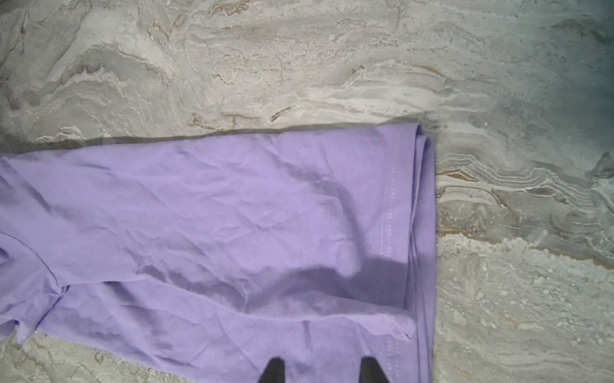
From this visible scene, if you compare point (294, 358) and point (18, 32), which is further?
point (18, 32)

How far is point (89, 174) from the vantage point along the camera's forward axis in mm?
376

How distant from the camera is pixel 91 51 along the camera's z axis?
416mm

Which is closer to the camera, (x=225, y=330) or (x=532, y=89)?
(x=532, y=89)

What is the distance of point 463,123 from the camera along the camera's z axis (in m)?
0.221

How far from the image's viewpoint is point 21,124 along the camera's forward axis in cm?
46.6

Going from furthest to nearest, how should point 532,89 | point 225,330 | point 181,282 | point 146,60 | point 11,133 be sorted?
point 11,133
point 146,60
point 181,282
point 225,330
point 532,89

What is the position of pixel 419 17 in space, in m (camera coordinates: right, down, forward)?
(0.092, -0.131, 0.244)

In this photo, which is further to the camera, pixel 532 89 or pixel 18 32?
pixel 18 32

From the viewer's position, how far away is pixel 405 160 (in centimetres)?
23.6

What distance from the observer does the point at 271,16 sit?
1.001 feet

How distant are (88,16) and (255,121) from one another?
1.017 ft

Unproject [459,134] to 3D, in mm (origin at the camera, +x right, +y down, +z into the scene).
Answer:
(115, -40, 222)

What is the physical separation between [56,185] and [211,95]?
23.7 cm

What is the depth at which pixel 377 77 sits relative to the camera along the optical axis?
25.3cm

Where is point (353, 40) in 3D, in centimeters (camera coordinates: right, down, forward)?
(4.2, -12.3, 26.6)

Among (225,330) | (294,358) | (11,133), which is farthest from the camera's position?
(11,133)

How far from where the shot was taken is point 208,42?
335 millimetres

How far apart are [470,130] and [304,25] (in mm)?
173

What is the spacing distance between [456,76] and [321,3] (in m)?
0.139

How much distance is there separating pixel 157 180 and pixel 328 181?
0.650 feet

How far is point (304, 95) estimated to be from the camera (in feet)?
0.921

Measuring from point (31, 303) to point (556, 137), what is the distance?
0.571 m
